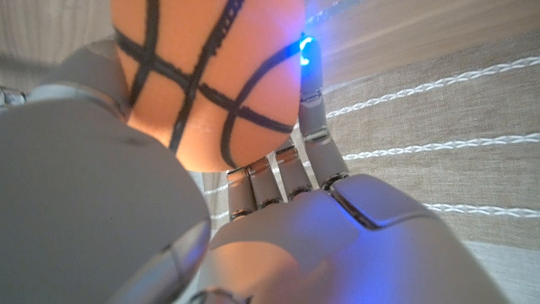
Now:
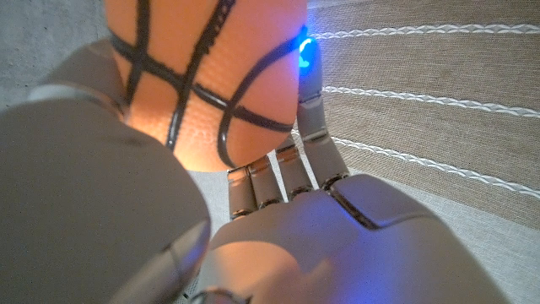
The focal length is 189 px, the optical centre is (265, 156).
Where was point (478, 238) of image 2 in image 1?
out of view
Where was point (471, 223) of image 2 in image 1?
out of view
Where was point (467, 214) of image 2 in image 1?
out of view
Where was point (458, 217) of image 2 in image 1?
out of view
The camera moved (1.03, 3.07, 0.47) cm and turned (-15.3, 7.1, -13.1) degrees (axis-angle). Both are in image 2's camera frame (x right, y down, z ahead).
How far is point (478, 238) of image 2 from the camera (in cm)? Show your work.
Match in image 1: out of view, so can't triangulate
Estimated depth ≈ 33.3 cm
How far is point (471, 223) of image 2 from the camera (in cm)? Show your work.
Match in image 1: out of view, so can't triangulate
Estimated depth ≈ 33.5 cm
